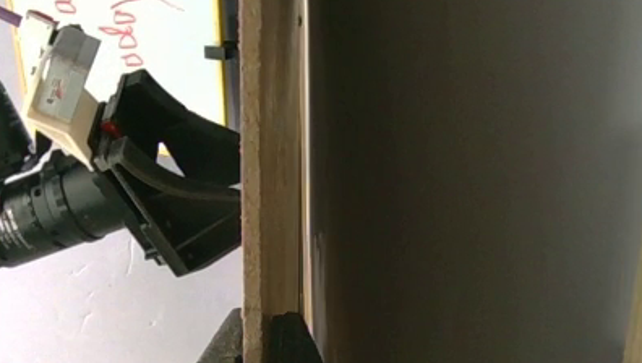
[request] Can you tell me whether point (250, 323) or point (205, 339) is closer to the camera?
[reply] point (250, 323)
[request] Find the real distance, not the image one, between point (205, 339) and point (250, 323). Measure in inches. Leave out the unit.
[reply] 32.8
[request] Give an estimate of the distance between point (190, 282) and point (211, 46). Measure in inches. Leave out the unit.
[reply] 12.7
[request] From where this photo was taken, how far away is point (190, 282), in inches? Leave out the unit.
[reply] 35.4
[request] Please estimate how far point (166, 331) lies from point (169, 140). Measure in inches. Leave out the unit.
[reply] 19.1
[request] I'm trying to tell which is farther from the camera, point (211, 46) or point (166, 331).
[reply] point (166, 331)
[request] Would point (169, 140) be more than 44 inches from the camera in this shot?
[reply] Nope
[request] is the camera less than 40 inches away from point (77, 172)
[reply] Yep
